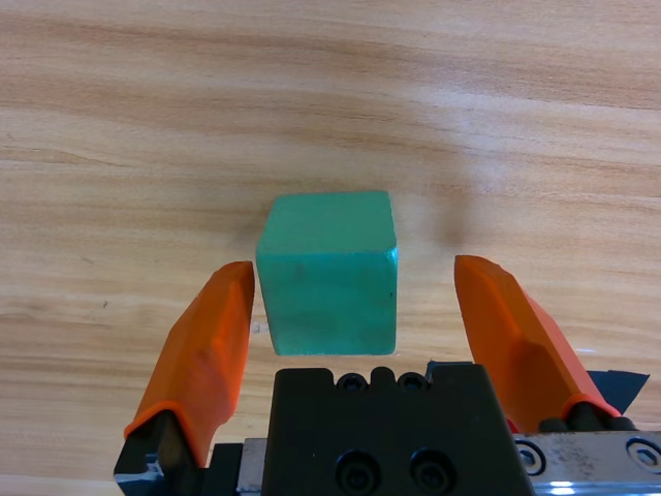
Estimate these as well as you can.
shallower of the surface at (54, 160) and the surface at (108, 273) - The surface at (54, 160).
extra camera distance the surface at (585, 302) compared to the surface at (470, 169) - 1.1 inches.
farther from camera (the small matte teal-green cube at (328, 271) vs the surface at (272, 360)) - The surface at (272, 360).
